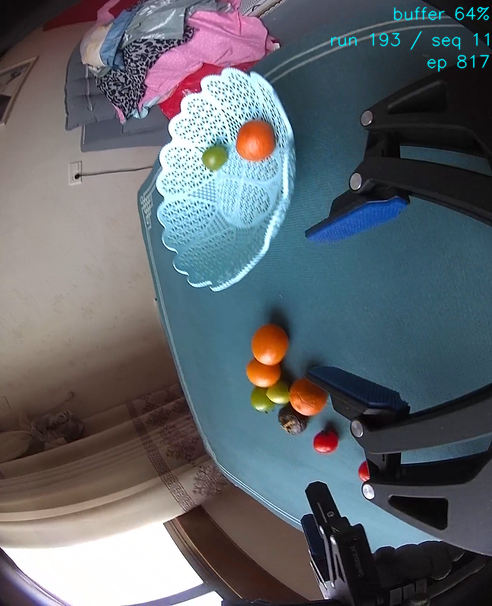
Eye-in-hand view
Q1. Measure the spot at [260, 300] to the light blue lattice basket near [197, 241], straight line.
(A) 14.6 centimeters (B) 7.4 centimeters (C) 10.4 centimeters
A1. C

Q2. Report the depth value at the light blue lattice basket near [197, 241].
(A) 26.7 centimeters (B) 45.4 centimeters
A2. A

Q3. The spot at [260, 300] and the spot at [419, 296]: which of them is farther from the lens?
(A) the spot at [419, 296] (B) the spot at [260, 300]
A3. B

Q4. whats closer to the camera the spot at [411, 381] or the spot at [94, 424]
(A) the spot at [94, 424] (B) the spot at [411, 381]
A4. B

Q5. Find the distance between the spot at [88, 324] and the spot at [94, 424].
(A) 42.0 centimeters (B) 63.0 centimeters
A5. B

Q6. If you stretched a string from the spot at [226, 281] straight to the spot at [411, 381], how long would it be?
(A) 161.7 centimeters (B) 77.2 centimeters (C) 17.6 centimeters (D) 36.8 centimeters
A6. C

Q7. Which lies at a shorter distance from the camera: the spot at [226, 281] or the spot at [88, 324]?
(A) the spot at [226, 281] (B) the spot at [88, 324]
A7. A

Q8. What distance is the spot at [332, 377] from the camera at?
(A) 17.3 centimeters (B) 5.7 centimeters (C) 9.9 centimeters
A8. C

